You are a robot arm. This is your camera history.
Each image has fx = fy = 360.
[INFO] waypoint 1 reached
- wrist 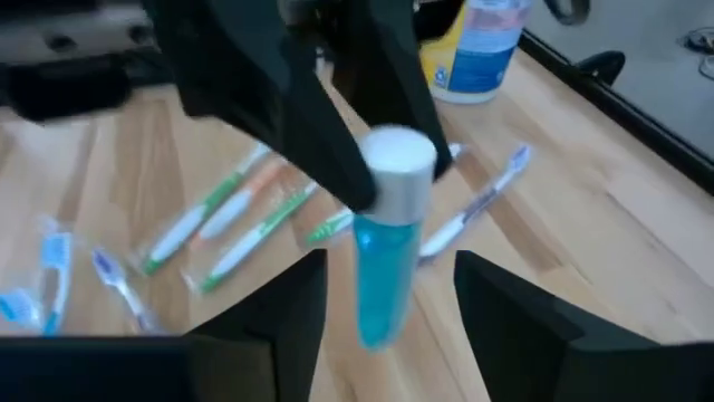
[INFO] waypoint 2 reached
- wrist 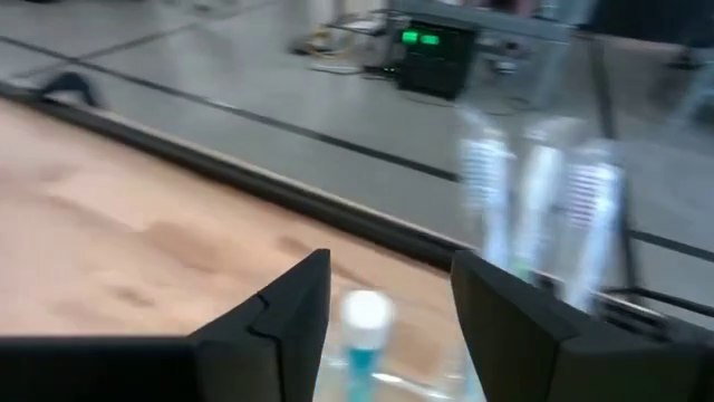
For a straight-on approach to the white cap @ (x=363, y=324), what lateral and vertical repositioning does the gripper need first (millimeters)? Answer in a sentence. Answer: In the plane perpendicular to the gripper's axis, the tool must move to align with the white cap @ (x=363, y=324) by 8 mm left and 61 mm down.
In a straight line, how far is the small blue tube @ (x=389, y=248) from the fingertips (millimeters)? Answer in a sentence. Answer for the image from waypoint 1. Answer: The distance separating the small blue tube @ (x=389, y=248) from the fingertips is 5 mm.
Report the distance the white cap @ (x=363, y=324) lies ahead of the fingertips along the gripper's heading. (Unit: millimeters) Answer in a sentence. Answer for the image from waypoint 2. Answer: Only counting the approach direction, the white cap @ (x=363, y=324) is forward of the fingertip plane by 47 mm.
